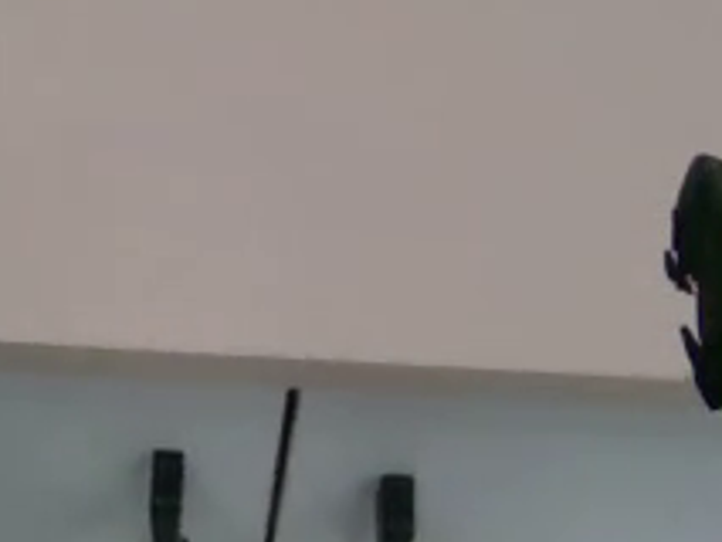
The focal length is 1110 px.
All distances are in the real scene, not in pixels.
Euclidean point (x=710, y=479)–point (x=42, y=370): 23.1 cm
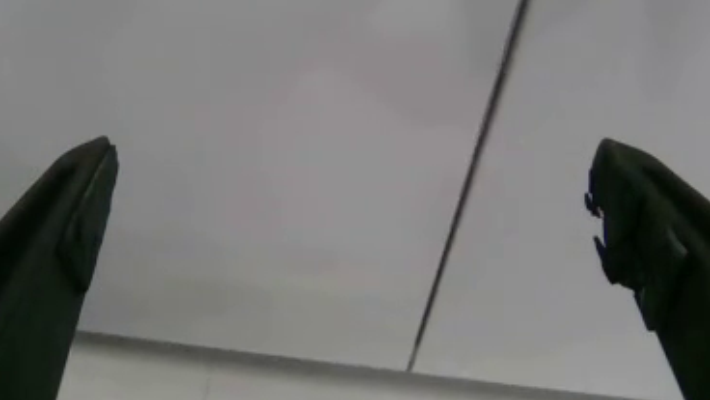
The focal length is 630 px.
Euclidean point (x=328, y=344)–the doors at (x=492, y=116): 30.9 cm
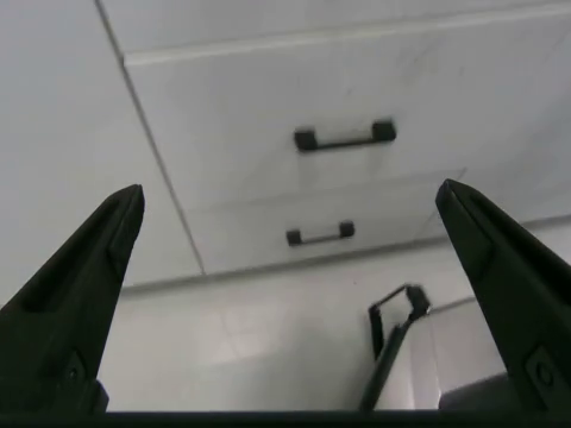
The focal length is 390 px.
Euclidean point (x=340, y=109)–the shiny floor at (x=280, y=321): 45.5 cm
